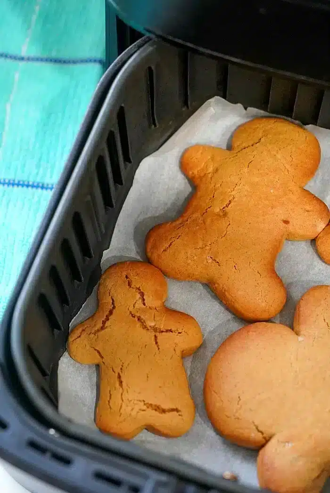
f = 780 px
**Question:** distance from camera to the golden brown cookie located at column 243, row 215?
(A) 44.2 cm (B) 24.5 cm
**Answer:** (A) 44.2 cm

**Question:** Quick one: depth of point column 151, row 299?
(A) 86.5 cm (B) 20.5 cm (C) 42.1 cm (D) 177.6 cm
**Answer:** (C) 42.1 cm

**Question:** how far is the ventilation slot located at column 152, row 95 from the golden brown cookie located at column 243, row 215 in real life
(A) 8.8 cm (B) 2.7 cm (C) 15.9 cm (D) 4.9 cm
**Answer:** (A) 8.8 cm

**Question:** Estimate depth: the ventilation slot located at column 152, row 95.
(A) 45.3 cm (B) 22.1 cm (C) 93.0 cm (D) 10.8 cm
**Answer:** (A) 45.3 cm

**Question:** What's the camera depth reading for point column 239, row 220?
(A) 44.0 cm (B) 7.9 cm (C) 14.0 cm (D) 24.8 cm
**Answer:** (A) 44.0 cm

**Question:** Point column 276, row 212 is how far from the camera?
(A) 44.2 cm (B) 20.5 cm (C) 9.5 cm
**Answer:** (A) 44.2 cm

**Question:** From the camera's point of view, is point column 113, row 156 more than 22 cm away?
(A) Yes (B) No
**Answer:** (A) Yes

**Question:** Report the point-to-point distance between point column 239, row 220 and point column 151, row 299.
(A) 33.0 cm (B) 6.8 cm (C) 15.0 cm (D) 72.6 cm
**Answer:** (B) 6.8 cm

